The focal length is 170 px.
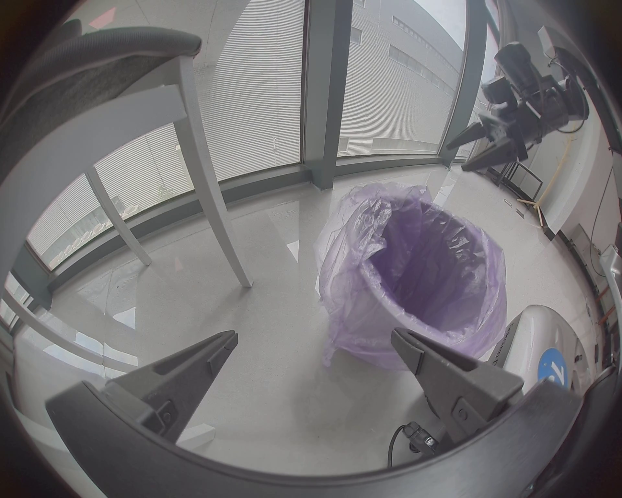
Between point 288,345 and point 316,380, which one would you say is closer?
point 316,380

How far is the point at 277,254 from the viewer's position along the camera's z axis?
45.2cm

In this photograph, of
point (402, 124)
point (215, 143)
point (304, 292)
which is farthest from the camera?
point (402, 124)

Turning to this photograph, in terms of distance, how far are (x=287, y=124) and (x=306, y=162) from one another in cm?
17.9

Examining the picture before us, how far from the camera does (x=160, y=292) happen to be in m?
0.34

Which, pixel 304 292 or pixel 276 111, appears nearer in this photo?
pixel 304 292

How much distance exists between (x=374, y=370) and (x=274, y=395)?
7.84 inches

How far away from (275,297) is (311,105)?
2.112 feet

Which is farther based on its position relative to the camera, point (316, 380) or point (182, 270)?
point (182, 270)

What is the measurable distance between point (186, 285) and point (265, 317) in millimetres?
229

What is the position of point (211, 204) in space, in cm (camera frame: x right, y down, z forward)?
(-14.0, -6.4, 21.2)

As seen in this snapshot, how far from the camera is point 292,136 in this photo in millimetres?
601

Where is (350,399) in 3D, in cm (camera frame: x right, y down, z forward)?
(7.3, 27.7, 24.1)

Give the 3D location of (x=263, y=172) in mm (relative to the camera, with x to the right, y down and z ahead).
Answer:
(-191, -312, 633)

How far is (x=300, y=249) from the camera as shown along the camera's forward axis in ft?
1.54

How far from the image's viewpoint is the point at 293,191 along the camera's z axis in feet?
2.15

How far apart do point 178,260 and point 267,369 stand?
1.257ft

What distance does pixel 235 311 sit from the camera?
0.34 metres

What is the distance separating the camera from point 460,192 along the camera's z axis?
862 millimetres

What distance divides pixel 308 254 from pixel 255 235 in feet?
0.57

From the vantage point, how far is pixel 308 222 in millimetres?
541

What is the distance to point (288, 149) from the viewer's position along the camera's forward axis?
2.083ft

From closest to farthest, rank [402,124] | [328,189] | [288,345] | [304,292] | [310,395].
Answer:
[310,395], [288,345], [304,292], [328,189], [402,124]
